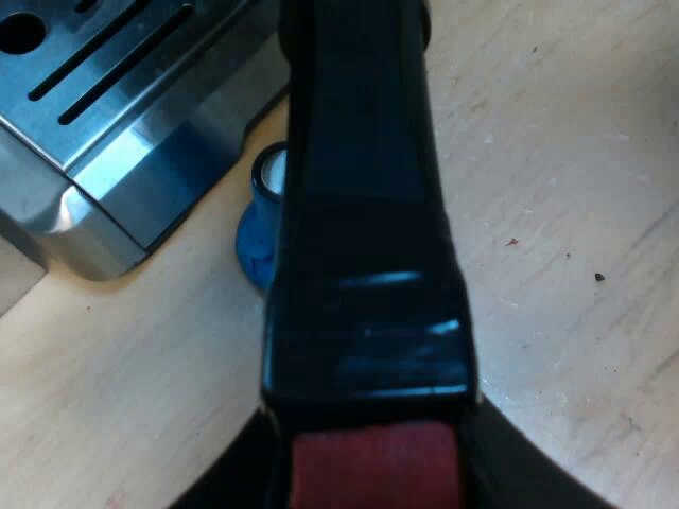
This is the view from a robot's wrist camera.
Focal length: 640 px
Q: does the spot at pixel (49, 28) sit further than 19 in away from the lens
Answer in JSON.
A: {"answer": false}
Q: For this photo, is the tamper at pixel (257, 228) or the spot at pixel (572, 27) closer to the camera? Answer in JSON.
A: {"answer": "tamper at pixel (257, 228)"}
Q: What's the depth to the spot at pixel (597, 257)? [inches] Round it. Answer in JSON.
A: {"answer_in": 11}
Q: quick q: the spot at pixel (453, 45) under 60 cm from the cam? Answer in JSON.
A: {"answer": true}
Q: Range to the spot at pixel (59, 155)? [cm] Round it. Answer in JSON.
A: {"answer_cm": 23}
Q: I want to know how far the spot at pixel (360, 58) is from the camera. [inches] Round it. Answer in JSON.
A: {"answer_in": 4}
